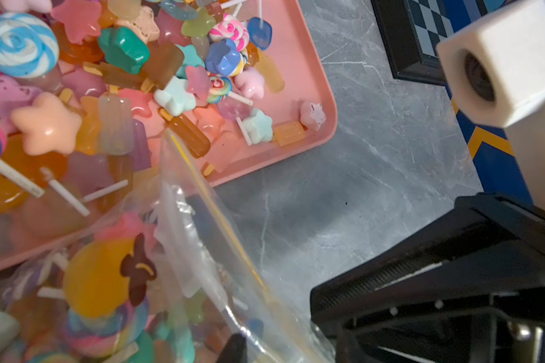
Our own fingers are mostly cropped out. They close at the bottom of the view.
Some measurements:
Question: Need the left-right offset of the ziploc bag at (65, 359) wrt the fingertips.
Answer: left 7.6 centimeters

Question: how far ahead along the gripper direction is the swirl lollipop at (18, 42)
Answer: approximately 8.0 centimeters

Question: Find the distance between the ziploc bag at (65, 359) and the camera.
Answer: approximately 10.5 centimeters

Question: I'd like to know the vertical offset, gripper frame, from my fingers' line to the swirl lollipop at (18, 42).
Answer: up 7.3 centimeters

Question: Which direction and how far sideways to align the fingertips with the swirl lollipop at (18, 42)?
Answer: left 11.7 centimeters

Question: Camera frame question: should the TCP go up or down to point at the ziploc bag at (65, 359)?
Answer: down

